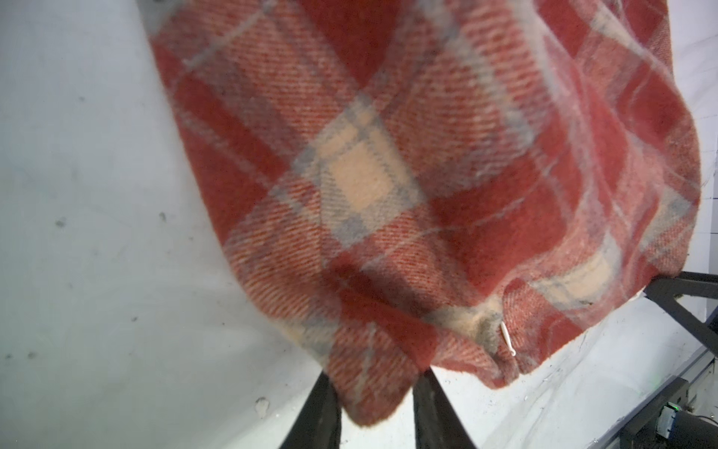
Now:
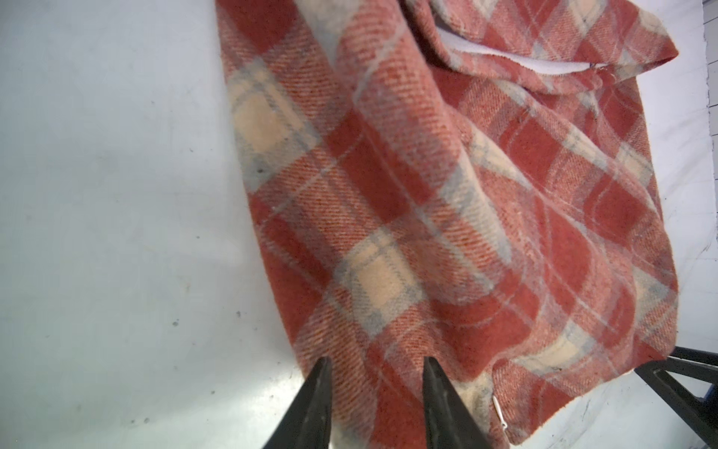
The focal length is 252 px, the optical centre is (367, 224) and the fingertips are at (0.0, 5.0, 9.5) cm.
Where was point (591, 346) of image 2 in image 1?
[618, 266]
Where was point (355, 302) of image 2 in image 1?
[325, 201]
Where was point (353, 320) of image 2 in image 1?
[320, 224]
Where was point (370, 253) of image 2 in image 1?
[346, 137]
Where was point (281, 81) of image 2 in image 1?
out of view
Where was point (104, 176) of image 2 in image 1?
out of view
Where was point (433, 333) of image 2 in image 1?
[434, 247]
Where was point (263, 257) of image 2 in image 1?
[181, 137]
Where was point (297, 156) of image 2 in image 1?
out of view
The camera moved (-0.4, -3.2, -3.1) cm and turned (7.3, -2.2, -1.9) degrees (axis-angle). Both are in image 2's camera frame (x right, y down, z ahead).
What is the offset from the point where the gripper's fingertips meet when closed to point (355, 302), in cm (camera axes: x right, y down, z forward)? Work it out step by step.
Same point in image 1: (325, 201)
Lens distortion: small, but non-square pixels can throw off triangulation
Depth by eye ≈ 12.9 cm
Right of the camera ≈ -0.6 cm
Down from the camera ≈ 3.7 cm
Offset = (right, down, depth) - fingertips = (-0.6, 3.7, 12.9) - (0.0, 5.0, 9.5) = (-0.6, -1.3, 3.4) cm
Is that point where the fingertips would close? no
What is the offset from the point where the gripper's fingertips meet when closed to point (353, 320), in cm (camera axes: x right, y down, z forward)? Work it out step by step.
Same point in image 1: (320, 224)
Lens distortion: small, but non-square pixels can throw off triangulation
Depth by eye ≈ 12.8 cm
Right of the camera ≈ -0.7 cm
Down from the camera ≈ 4.6 cm
Offset = (right, down, depth) - fingertips = (-0.7, 4.6, 12.8) - (0.0, 5.0, 9.5) = (-0.7, -0.4, 3.3) cm
Is that point where the fingertips would close? no
